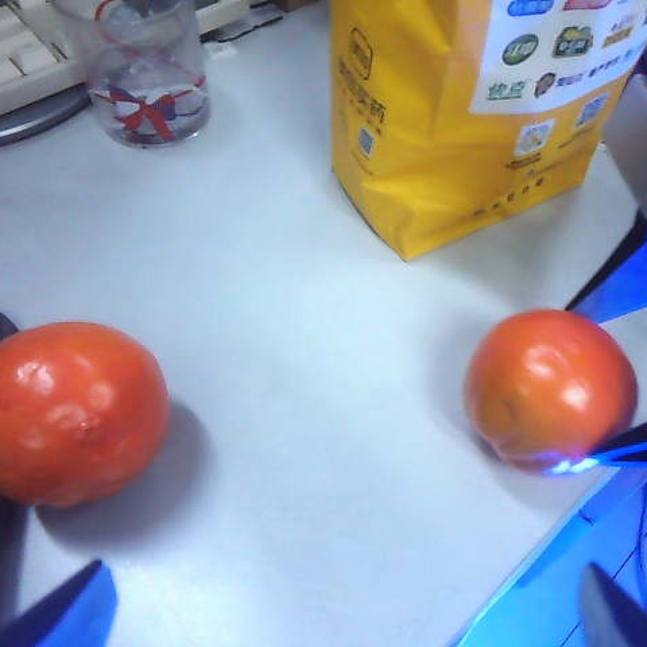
distance from fingertips to the bag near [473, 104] (centimetres): 24.0
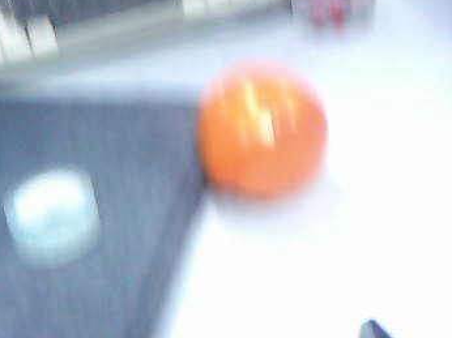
distance from fingertips to the orange (centimetres): 21.7
